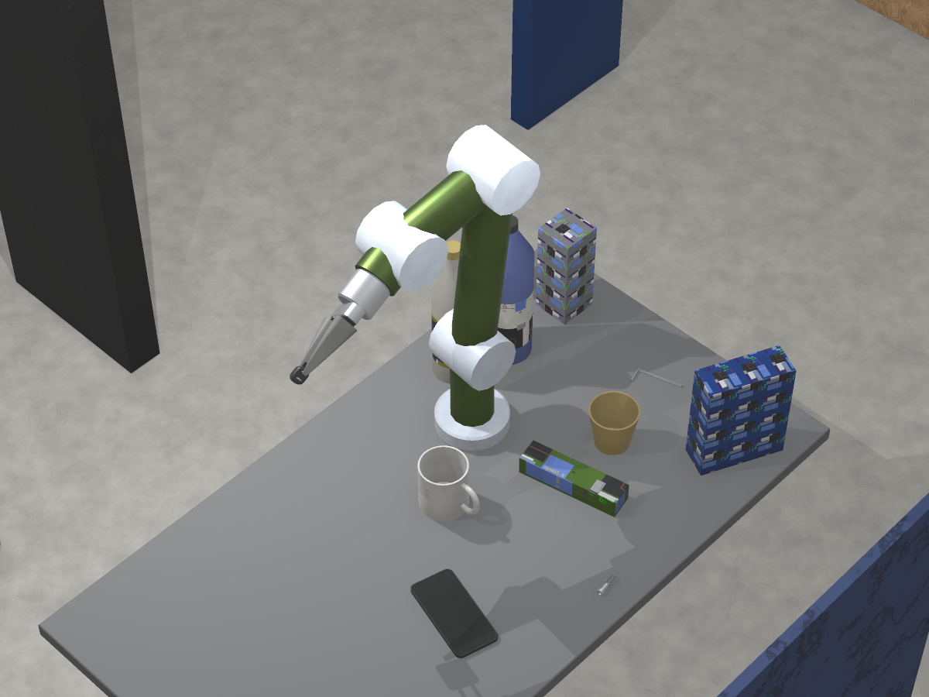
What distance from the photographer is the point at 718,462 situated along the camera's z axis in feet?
11.75

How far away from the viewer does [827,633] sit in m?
3.34

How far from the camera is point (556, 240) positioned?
3.70 meters

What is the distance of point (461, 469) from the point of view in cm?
353.3

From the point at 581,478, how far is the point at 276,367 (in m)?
1.29

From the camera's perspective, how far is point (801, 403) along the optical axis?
4587 millimetres

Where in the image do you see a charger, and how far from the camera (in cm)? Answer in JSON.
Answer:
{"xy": [298, 375], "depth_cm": 323.5}

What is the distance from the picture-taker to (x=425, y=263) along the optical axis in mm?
3269

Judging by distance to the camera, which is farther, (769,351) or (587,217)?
(587,217)

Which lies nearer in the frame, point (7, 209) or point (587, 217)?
point (7, 209)

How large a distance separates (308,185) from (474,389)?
1620 millimetres

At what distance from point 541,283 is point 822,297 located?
1.20 m

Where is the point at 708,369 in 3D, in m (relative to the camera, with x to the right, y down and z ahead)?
(0.398, 0.035, 3.477)

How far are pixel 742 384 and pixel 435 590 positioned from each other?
1.963 ft

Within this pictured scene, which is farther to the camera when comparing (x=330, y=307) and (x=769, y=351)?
(x=330, y=307)

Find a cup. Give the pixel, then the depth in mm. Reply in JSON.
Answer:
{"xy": [613, 421], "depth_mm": 3649}

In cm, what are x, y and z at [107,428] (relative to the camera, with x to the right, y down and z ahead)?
(-76.0, 17.1, 454.5)

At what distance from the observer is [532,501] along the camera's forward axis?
3.55 meters

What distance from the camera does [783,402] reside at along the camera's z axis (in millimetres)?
3526
